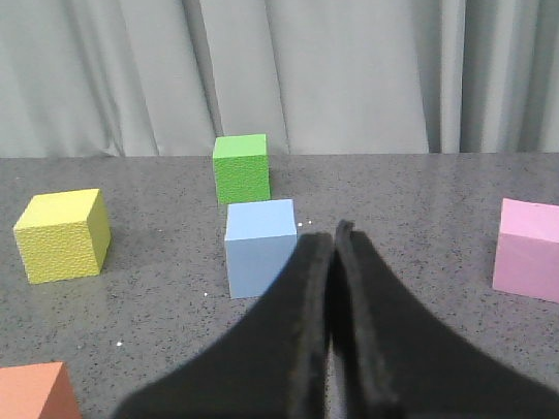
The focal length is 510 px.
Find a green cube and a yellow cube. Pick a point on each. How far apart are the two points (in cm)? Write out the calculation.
Green cube: at (240, 156), depth ≈ 56.9 cm
Yellow cube: at (63, 228), depth ≈ 45.1 cm
Gap across the image ≈ 14.8 cm
Depth gap = 56.9 − 45.1 = 11.8 cm
Straight-line distance = √(gap across the image² + depth gap²) = √(14.8² + 11.8²) = 18.9 cm
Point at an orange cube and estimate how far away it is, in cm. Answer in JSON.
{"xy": [35, 392], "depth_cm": 28.3}
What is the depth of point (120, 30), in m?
0.666
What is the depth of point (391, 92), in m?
0.678
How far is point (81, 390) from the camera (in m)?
0.359
